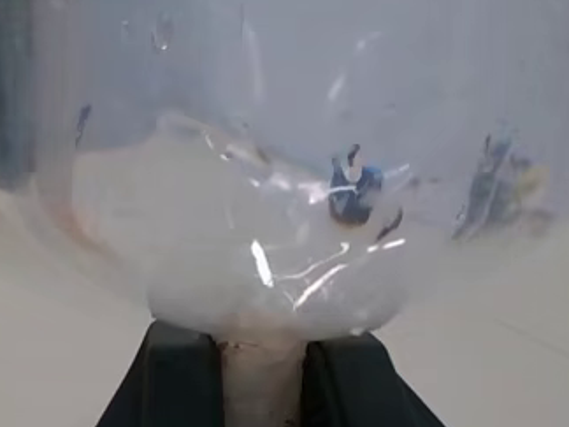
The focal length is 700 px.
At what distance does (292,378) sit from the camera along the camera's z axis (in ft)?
0.26

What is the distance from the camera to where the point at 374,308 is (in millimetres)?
80

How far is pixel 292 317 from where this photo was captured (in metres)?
0.07

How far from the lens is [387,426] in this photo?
0.07m

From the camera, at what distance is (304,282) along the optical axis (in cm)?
7.4

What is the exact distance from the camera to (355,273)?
0.08 m
